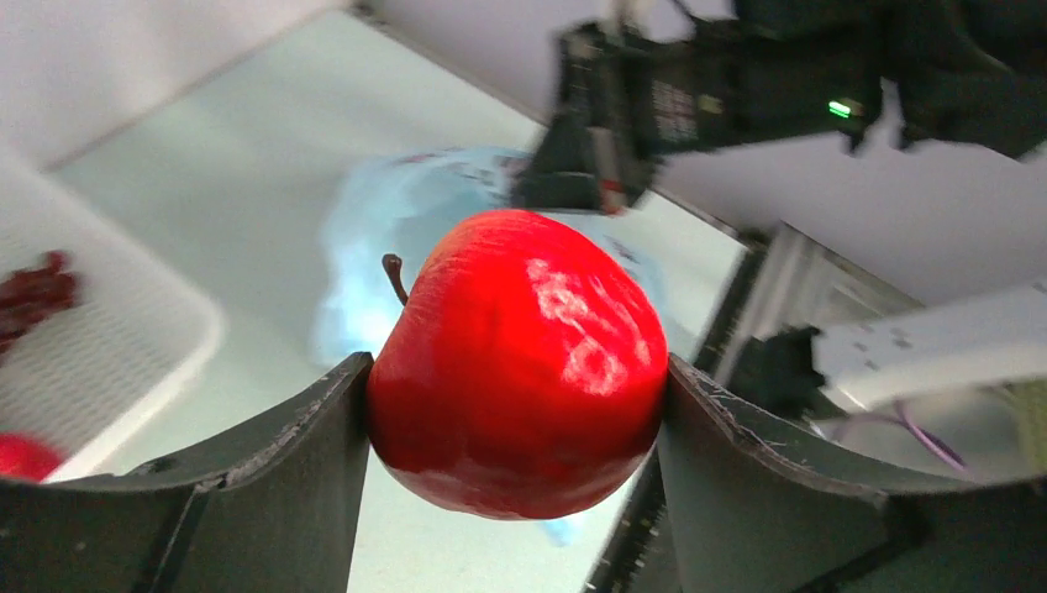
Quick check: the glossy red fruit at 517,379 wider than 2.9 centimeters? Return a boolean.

true

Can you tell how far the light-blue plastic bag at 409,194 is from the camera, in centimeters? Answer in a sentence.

The distance between the lens and the light-blue plastic bag at 409,194 is 32.9 centimeters.

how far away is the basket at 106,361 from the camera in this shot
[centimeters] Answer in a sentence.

The range from the camera to the basket at 106,361 is 48.5 centimeters.

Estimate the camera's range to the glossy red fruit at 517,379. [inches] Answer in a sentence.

The range from the camera to the glossy red fruit at 517,379 is 4.2 inches.

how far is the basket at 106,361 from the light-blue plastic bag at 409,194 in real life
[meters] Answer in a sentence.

The real-world distance between the light-blue plastic bag at 409,194 and the basket at 106,361 is approximately 0.372 meters.

